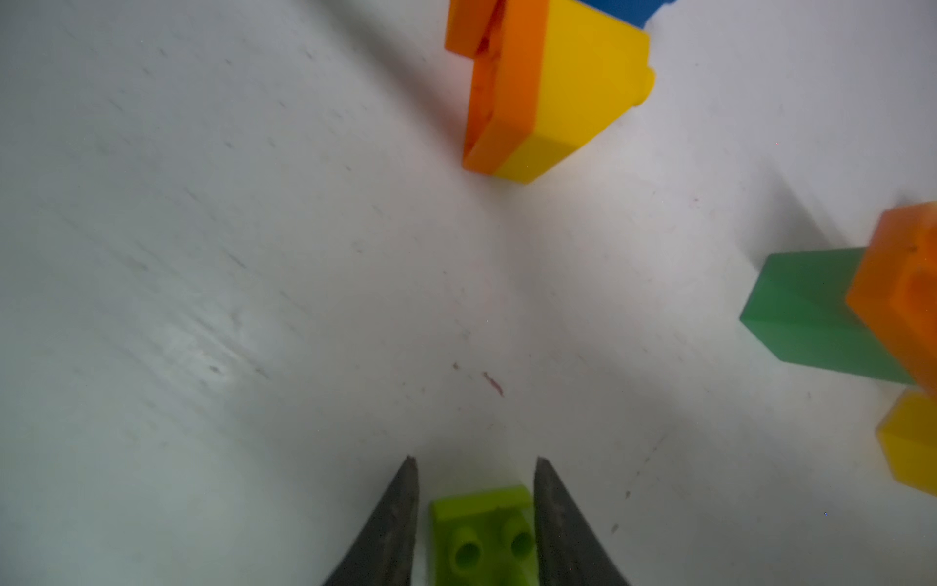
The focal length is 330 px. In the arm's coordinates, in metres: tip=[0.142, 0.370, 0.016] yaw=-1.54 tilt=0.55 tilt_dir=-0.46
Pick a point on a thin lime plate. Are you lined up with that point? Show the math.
Thin lime plate: pixel (482, 537)
Spot straight below the gripper: (465, 466)
Offset right in the image ~ 0.003 m
Offset up in the image ~ -0.016 m
Image right, in the arm's axes = (cos(yaw), sin(yaw)) = (cos(-1.54), sin(-1.54)) = (0.031, -1.000)
Image up, in the arm's axes = (-sin(yaw), cos(yaw)) = (1.000, 0.031)
Move = offset right * image right + offset up * image up = 0.003 * (0.031, -1.000) + (-0.016) * (1.000, 0.031) = (-0.016, -0.003) m
Goal = tip + move = (0.142, 0.370) + (-0.016, -0.003) = (0.126, 0.367) m
Length of the move = sqrt((-0.016)**2 + (-0.003)**2) = 0.016 m
Lined up (within 0.02 m)? 0.016 < 0.02, so yes
